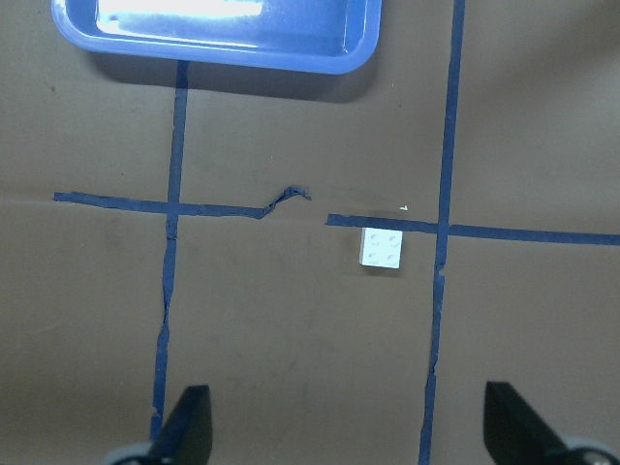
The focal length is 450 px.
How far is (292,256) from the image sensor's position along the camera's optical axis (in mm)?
395

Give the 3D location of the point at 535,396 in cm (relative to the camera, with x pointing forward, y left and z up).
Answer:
(40.6, -19.9, -15.2)

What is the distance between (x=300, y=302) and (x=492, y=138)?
8.94 inches

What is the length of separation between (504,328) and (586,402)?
4.10 inches

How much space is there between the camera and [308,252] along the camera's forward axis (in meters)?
0.40

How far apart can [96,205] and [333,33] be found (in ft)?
0.84

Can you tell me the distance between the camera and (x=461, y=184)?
1.320 ft

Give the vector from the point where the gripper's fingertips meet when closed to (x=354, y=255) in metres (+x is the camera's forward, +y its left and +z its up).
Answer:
(0.238, -0.023, 0.037)

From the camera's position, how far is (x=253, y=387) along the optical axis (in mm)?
394

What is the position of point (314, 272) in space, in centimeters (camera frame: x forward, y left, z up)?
(39.6, 0.1, -3.8)

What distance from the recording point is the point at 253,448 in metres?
0.39

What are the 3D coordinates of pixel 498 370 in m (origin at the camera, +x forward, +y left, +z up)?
(0.404, -0.165, -0.128)

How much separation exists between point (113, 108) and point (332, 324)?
269 mm

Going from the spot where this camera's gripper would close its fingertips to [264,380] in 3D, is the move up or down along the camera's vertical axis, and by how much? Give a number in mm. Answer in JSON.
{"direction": "down", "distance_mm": 73}

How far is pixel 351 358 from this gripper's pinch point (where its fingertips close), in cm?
24.5

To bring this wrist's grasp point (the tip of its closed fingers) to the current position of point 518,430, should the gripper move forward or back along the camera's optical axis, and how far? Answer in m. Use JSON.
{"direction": "back", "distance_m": 0.039}

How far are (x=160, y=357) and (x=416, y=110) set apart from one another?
1.029ft

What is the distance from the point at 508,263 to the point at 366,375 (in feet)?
0.53

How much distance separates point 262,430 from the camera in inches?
15.51

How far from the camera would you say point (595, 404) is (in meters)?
0.41

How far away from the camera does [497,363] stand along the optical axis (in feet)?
1.33

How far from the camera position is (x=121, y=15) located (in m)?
0.39
